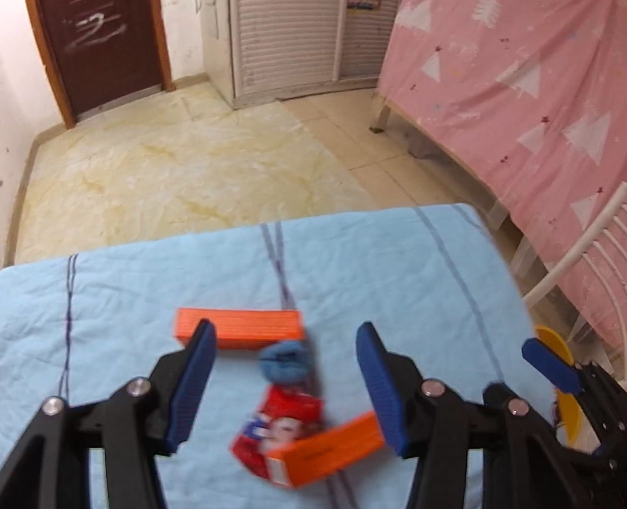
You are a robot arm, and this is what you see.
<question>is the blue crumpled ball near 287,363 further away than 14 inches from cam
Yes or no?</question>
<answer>no</answer>
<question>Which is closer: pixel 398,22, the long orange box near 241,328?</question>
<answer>the long orange box near 241,328</answer>
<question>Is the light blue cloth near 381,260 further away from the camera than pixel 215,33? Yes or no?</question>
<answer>no</answer>
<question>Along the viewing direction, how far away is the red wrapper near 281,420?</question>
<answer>6.6 inches</answer>
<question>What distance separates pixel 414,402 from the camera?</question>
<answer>3.0 inches</answer>
